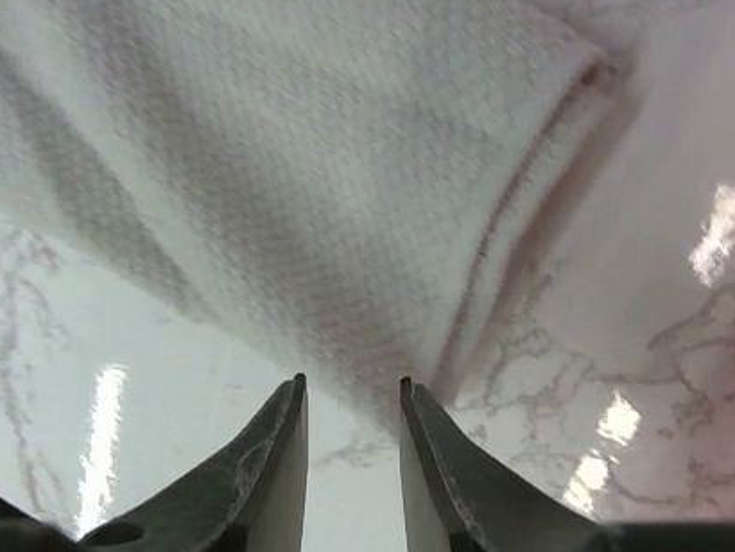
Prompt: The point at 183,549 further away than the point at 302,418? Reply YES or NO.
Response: NO

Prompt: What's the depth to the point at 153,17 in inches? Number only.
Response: 8.0

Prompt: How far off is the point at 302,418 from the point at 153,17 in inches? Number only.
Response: 5.4

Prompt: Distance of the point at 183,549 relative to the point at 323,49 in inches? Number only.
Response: 5.9

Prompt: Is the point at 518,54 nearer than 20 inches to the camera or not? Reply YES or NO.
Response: YES

